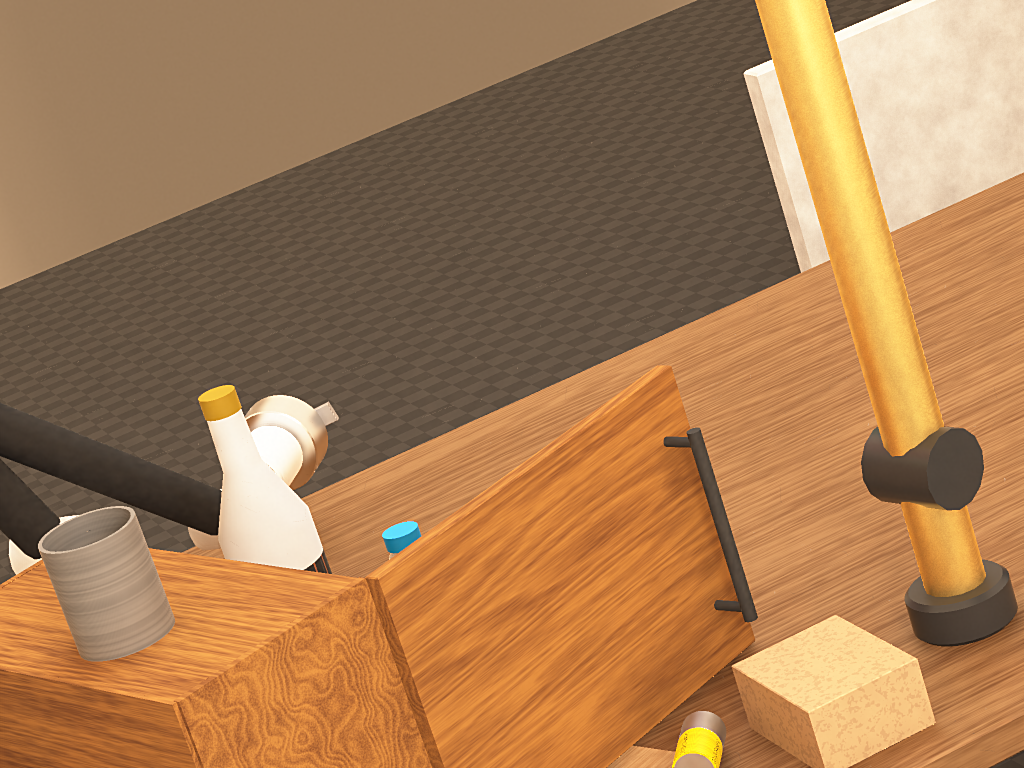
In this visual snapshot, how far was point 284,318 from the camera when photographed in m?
5.790

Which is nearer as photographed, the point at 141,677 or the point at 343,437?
the point at 141,677

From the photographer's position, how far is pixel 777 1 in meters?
2.123

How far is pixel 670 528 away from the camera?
2.305 metres

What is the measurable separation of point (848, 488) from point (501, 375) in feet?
8.223

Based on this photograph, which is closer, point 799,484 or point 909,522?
point 909,522

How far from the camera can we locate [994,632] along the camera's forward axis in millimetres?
2271

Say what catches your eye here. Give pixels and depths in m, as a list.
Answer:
- mug (106, 583): 2.074 m
- battery (700, 741): 2.184 m

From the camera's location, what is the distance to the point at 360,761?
2.094 meters

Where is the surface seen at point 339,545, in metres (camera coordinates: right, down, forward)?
(-0.162, 0.152, 2.854)

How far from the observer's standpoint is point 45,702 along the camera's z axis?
211.4 cm

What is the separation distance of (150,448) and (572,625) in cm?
315.2

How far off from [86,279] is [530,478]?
441.9 cm

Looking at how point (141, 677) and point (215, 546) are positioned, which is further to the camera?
point (215, 546)

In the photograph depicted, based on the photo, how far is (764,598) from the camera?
2.457 meters

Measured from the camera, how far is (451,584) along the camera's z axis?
2.136 meters

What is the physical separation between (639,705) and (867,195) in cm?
42.2

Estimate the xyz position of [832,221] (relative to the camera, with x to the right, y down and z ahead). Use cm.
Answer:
(23.0, -11.7, 218.1)
